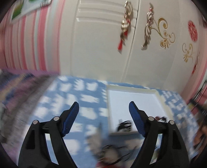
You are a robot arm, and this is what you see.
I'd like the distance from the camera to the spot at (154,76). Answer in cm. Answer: 49.2
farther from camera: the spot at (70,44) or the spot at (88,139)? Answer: spot at (70,44)
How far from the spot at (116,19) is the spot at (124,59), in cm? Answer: 22.7
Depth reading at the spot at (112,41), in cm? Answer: 37.6
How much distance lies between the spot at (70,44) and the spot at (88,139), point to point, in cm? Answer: 44.2
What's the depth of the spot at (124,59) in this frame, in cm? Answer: 43.0
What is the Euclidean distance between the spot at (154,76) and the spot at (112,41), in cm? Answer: 38.7
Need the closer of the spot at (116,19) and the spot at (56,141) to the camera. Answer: spot at (56,141)
